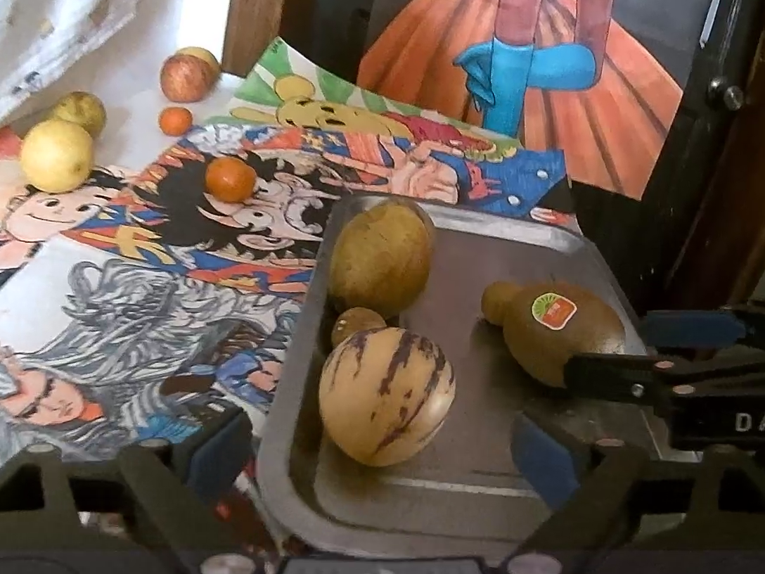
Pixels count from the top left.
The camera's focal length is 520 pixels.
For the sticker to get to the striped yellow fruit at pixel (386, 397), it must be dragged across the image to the left.
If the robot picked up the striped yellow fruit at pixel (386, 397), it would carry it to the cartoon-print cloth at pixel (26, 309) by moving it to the left in the frame.
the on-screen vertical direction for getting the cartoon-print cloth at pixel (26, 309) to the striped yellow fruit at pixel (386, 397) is down
